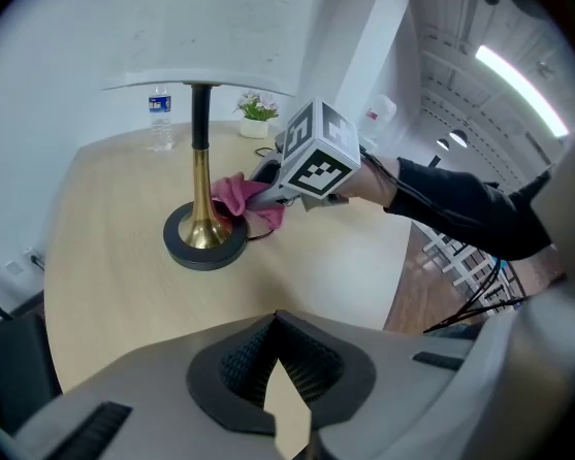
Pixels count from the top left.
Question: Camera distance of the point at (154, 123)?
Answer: Approximately 29.8 cm.

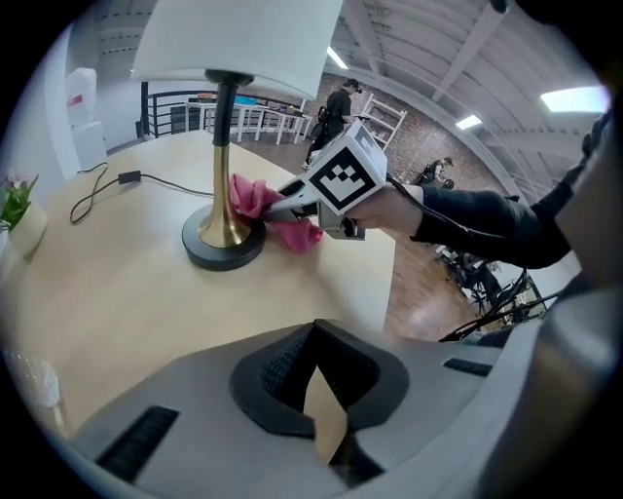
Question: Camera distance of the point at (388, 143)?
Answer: Approximately 335.7 cm.

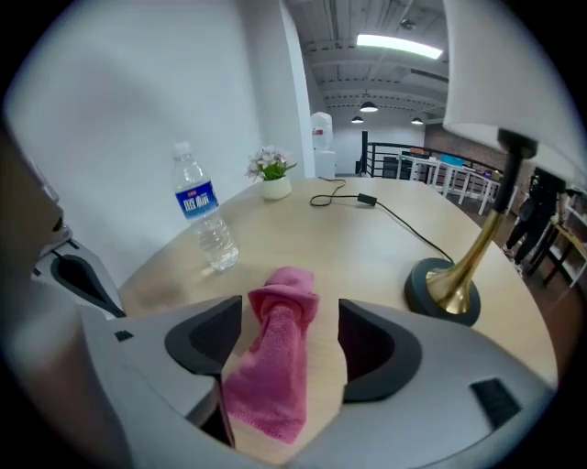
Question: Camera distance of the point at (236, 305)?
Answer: Approximately 7.8 cm.

